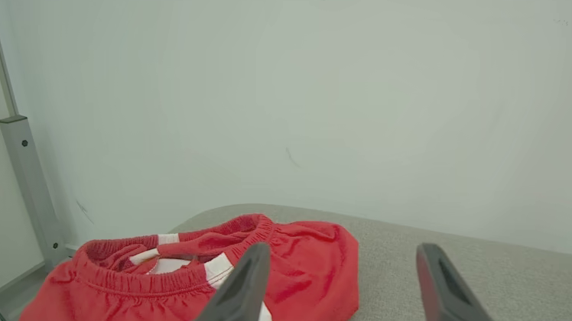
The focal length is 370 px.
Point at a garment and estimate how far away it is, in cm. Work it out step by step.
Position in the image: (122, 296)
Opposite edges: (20, 320), (357, 273)
Apparent size = √((357 - 20)² + (320 - 273)²) = 340 px
Real size ≈ 22.2 cm
Depth = focal length × real size / apparent size = 370 × 22.2 / 340 = 24.2 cm
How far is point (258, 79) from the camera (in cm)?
54.7
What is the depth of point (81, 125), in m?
0.642
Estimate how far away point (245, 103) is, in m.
0.567
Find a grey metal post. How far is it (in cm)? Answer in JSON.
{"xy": [17, 134], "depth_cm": 60.1}
